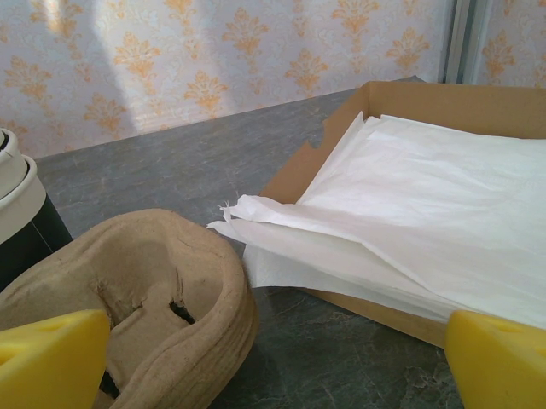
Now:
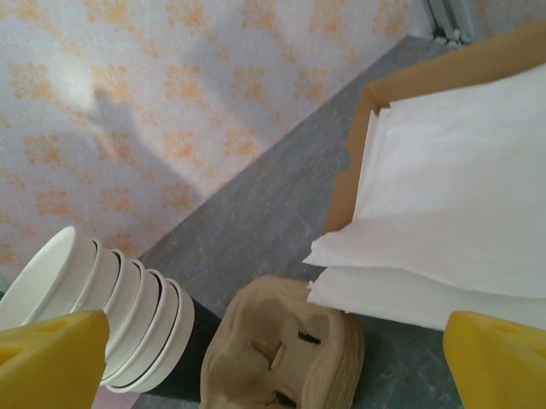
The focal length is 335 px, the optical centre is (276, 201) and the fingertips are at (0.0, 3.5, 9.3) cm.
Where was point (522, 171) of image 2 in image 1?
[506, 218]
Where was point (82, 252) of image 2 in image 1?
out of view
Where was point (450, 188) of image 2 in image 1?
[421, 208]
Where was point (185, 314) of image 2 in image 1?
[21, 204]
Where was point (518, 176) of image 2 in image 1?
[500, 221]
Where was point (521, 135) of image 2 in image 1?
[511, 187]
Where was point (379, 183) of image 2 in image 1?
[341, 178]
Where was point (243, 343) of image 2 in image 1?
[87, 282]
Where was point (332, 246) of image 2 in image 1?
[267, 204]
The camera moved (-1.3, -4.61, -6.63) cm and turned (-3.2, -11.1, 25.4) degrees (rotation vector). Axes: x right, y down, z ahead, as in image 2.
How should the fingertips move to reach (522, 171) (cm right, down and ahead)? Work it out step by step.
Match in image 1: (506, 218)
Lens distortion: small
Corrected for the turn = (506, 218) rotated by (3.2, 11.1, -25.4) degrees = (595, 67)
Parallax in y = 67 − 171 = -104 px
Pixels from centre = 67 − 201 = -134 px
Depth = (focal length × move down − pixels from centre × move ahead) ÷ parallax = (335 × (-4.61) − (-134) × (-6.63)) ÷ (-104) = (-1544.35 − 888.42) ÷ (-104) = -2432.77 ÷ (-104) = 23.4 cm
Right of the camera ≈ 17.4 cm
Down from the camera ≈ -2.1 cm
From the fingertips = (right, down, depth) − fingertips = (17.4, -2.1, 23.4) − (0.0, 3.5, 9.3) = (17.4, -5.6, 14.1) cm
Between the fingers? no
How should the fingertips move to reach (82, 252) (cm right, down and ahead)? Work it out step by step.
Match in image 1: out of view, so can't triangulate
Depth ≈ 20.8 cm
Right of the camera ≈ -12.2 cm
Down from the camera ≈ 3.2 cm
From the fingertips = (right, down, depth) − fingertips = (-12.2, 3.2, 20.8) − (0.0, 3.5, 9.3) = (-12.2, -0.3, 11.5) cm
Between the fingers? no
